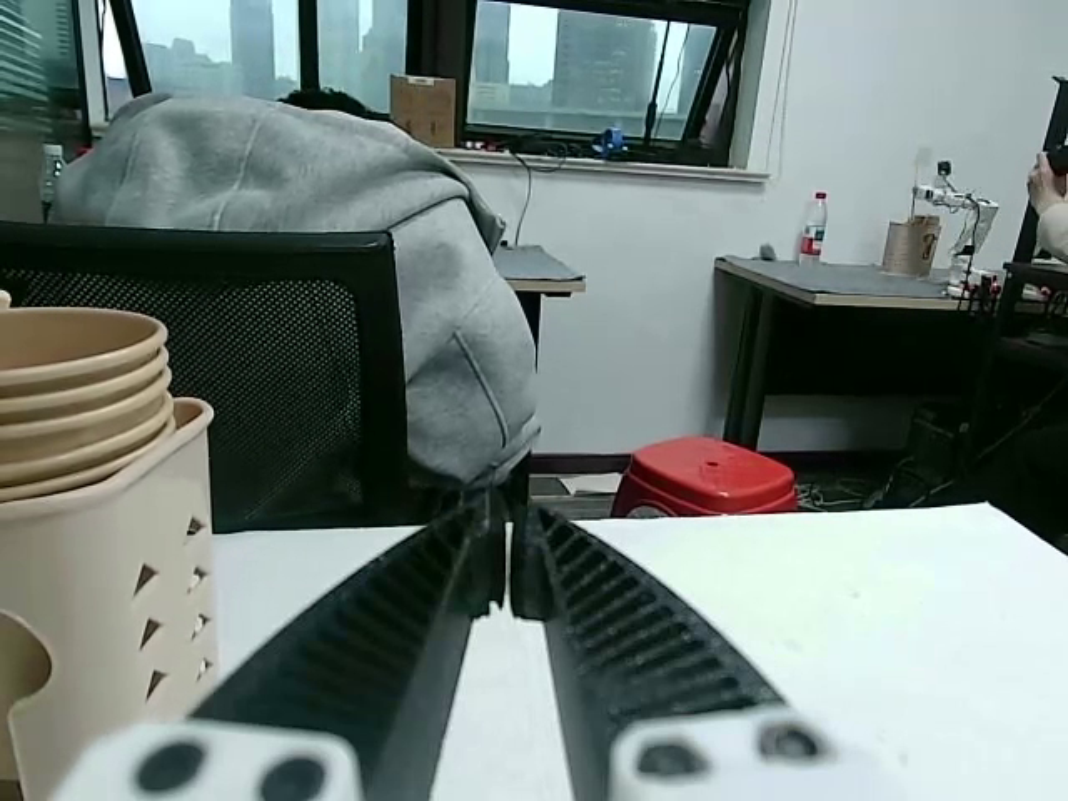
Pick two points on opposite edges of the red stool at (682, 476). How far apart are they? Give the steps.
True size: about 23.9 cm
Endpoints: (622, 478), (794, 474)
Apparent size = sqrt((794 - 622)^2 + (478 - 474)^2) = 172 px
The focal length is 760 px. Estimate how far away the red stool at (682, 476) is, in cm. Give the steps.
Distance from the camera = focal length * true size / apparent size = 760 * 23.9 / 172 = 105.6 cm
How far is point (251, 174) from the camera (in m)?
0.577
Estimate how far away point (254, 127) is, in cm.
58.3
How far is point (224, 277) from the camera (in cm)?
44.9
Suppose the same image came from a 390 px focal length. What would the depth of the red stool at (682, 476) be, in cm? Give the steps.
Distance from the camera = focal length * true size / apparent size = 390 * 23.9 / 172 = 54.2 cm
